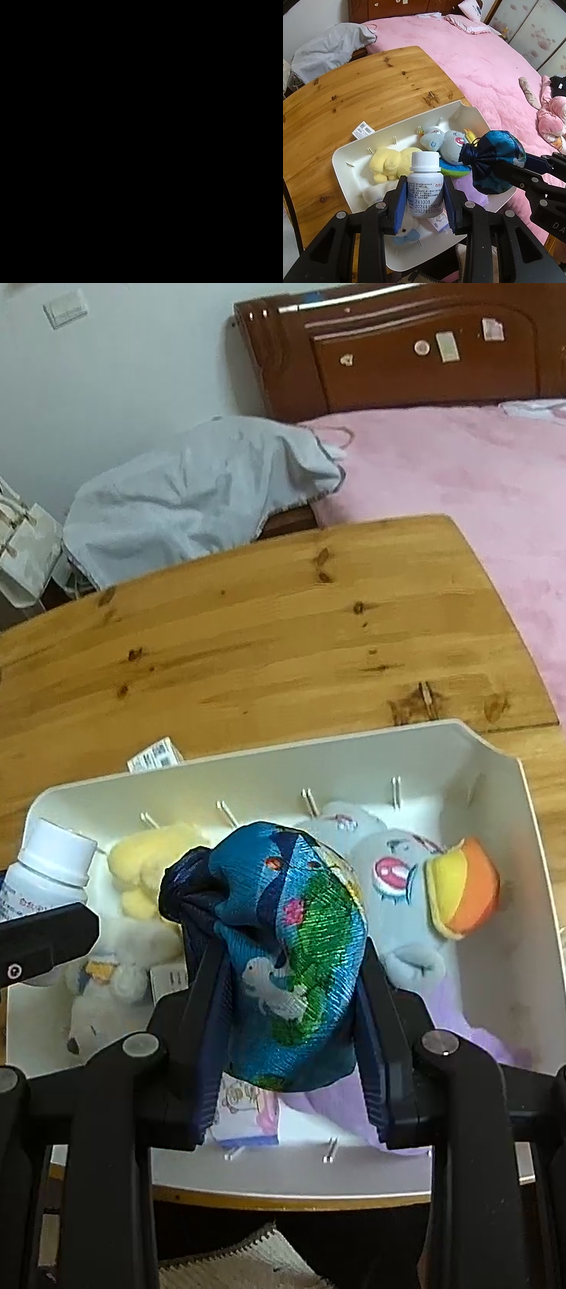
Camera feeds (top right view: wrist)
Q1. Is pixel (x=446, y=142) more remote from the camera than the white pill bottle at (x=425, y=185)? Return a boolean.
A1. true

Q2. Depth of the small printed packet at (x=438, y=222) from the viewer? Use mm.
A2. 230 millimeters

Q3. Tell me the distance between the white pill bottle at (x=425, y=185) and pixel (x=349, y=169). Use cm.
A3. 21.6 centimeters

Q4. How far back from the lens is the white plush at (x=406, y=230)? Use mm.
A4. 189 millimeters

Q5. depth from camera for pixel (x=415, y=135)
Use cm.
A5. 30.5 centimeters

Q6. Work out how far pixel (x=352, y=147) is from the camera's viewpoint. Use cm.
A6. 22.4 centimeters

